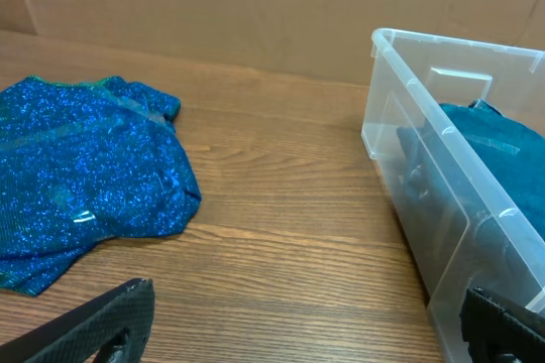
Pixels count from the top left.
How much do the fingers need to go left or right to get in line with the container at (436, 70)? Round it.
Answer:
Right 7 inches.
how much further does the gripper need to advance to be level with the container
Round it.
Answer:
15 inches.
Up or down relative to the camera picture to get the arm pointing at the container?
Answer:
Up.
